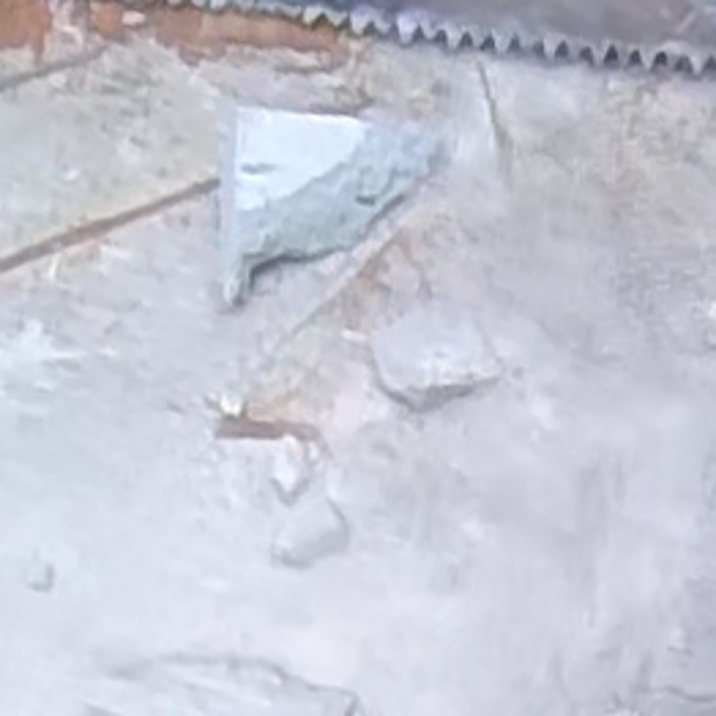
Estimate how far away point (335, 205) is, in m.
0.649
